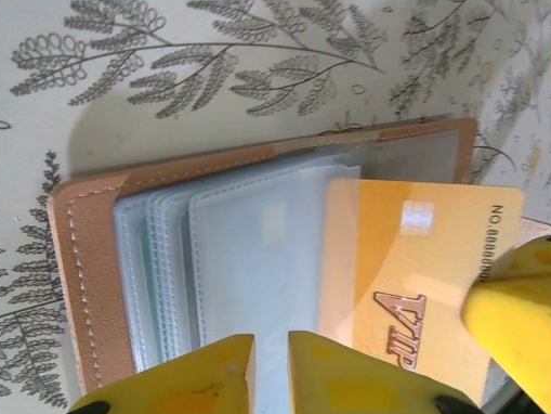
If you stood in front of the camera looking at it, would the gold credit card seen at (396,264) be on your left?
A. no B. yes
B
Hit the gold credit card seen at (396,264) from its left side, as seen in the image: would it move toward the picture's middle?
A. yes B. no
B
